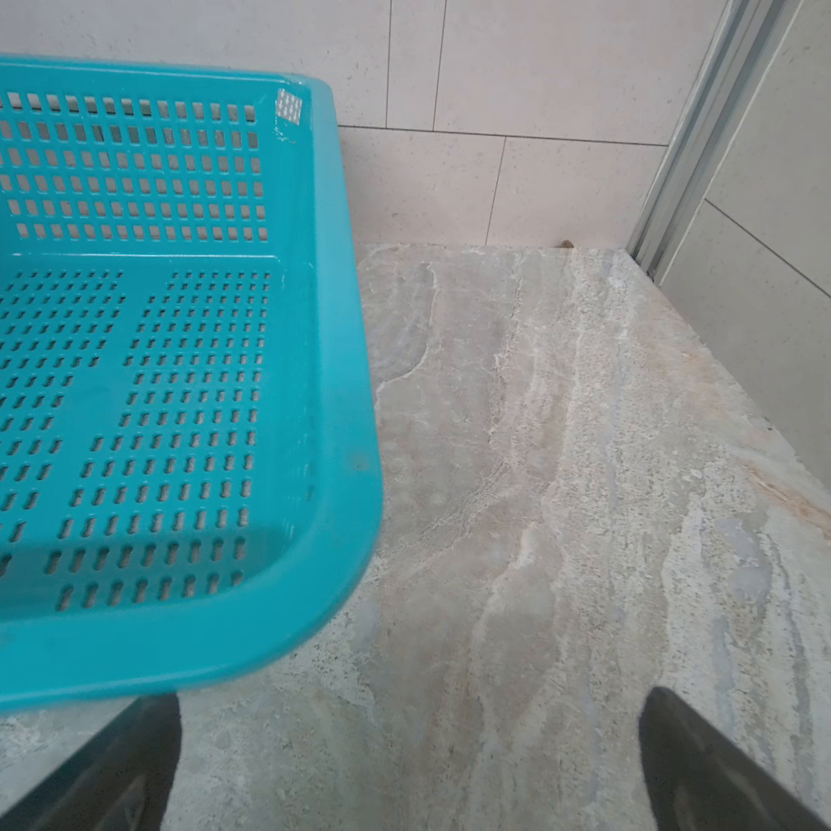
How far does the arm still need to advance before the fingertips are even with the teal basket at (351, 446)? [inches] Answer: Approximately 1.7 in
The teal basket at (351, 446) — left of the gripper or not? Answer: Yep
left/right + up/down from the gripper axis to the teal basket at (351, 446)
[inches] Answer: Left by 0.7 in, then up by 1.2 in
